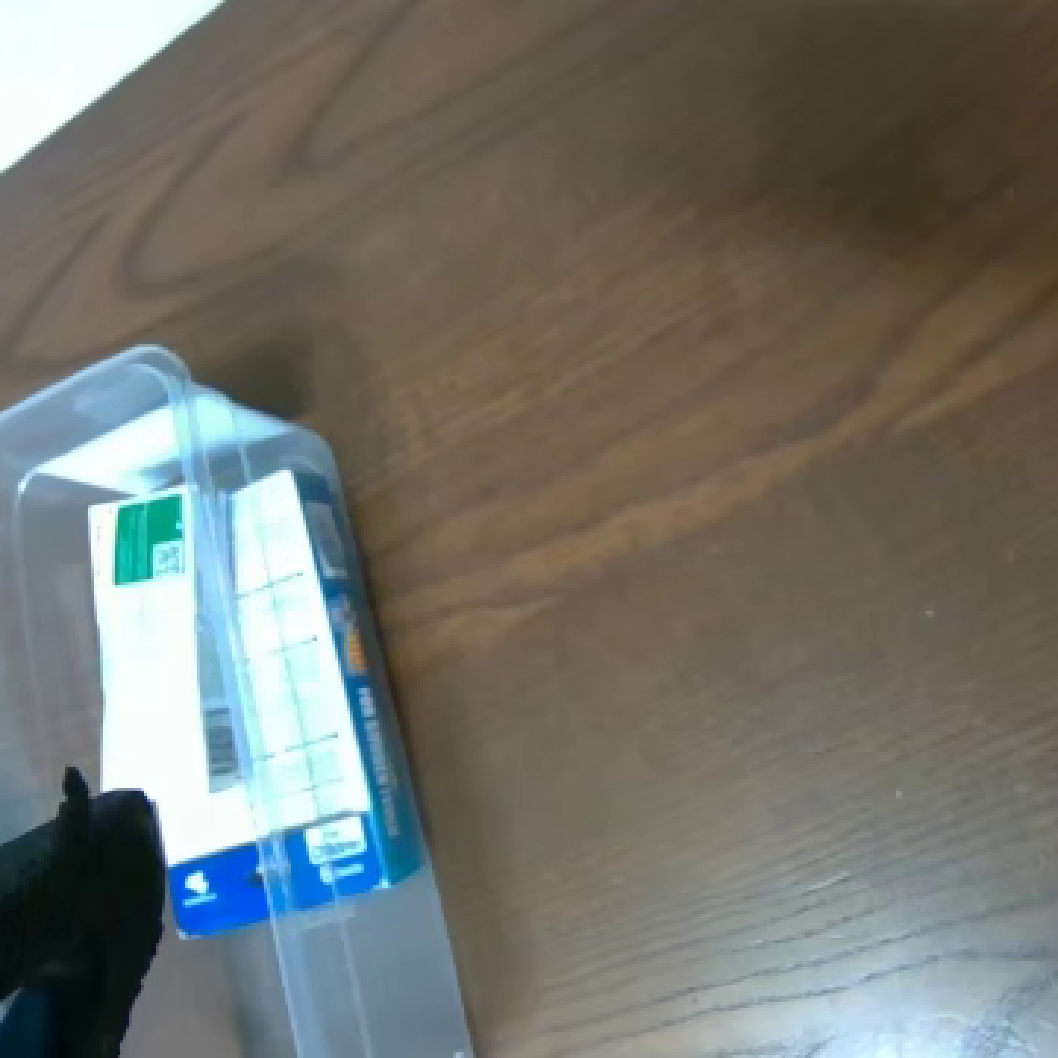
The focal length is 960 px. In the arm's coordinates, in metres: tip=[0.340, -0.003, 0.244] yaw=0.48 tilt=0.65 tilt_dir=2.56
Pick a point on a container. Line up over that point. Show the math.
Container: at (327, 983)
Spot straight below the gripper: (886, 714)
Error right in the picture: about -0.190 m
Error up in the picture: about -0.096 m
Picture right, in the arm's axes = (cos(yaw), sin(yaw)) = (cos(0.48), sin(0.48)) = (0.887, 0.462)
Picture up, in the arm's axes = (-sin(yaw), cos(yaw)) = (-0.462, 0.887)
Move = error right * picture right + error up * picture up = -0.190 * (0.887, 0.462) + (-0.096) * (-0.462, 0.887) = (-0.124, -0.173) m
New position = tip + move = (0.340, -0.003) + (-0.124, -0.173) = (0.216, -0.176) m
Length of the move = sqrt((-0.124)^2 + (-0.173)^2) = 0.213 m
Already lined up (within 0.02 m)? 0.213 >= 0.02, so no
